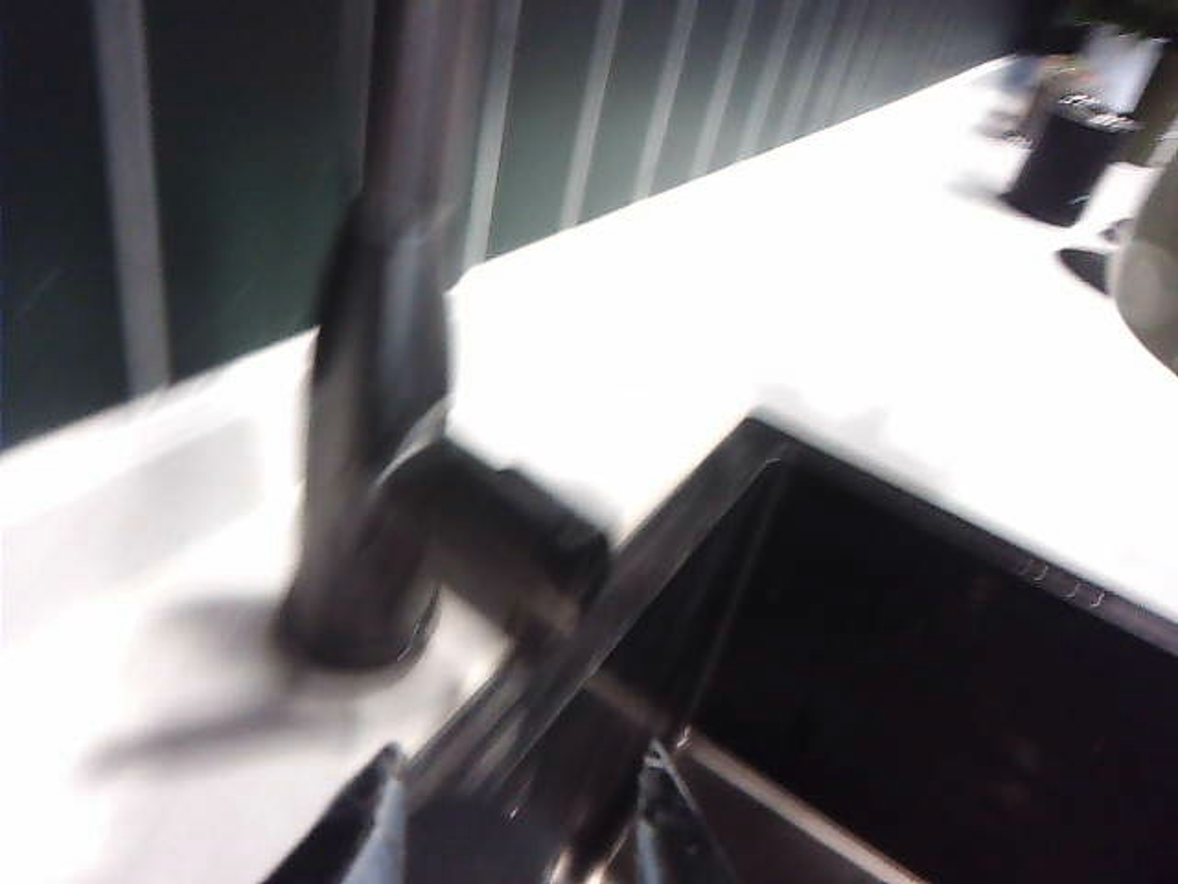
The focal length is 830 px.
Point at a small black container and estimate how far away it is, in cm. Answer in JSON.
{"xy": [1081, 137], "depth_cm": 77.7}
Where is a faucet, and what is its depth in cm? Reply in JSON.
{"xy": [407, 516], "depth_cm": 21.5}
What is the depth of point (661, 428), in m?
0.410
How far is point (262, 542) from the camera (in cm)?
29.2
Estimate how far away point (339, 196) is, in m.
0.288
